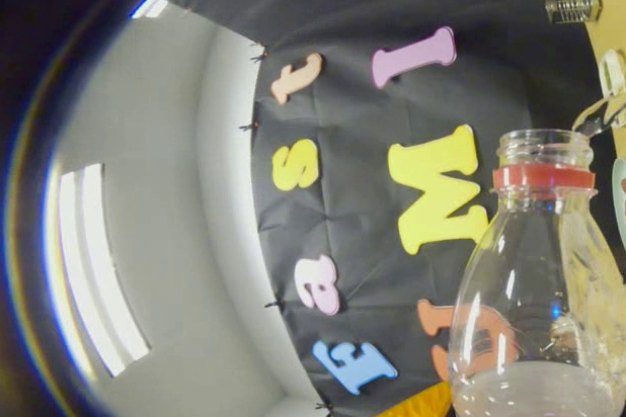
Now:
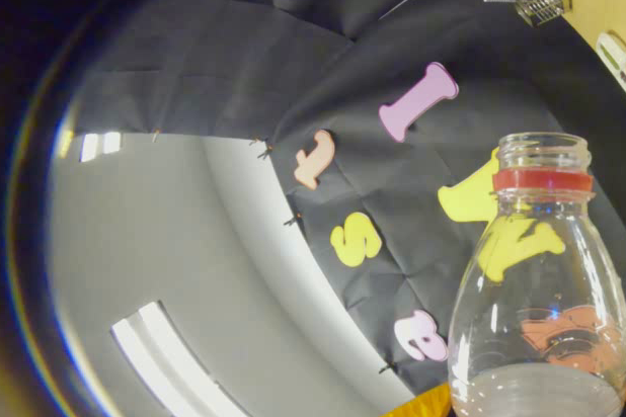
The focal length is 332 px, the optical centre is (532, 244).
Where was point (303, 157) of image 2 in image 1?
[287, 72]
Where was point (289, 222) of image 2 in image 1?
[245, 127]
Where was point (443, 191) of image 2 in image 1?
[395, 148]
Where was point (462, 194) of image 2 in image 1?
[412, 158]
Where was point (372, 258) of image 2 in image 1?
[302, 189]
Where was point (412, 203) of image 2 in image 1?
[362, 150]
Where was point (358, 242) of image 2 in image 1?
[296, 168]
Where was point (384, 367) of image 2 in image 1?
[271, 303]
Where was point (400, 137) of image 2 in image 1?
[381, 83]
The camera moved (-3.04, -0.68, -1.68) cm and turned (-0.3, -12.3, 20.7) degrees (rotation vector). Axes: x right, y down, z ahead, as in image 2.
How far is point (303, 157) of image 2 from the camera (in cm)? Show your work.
In image 1: (287, 72)
Lens distortion: too large to triangulate
Depth by eye ≈ 110.6 cm
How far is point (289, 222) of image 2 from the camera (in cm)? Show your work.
In image 1: (245, 127)
Lens distortion: too large to triangulate
Depth by eye ≈ 127.5 cm
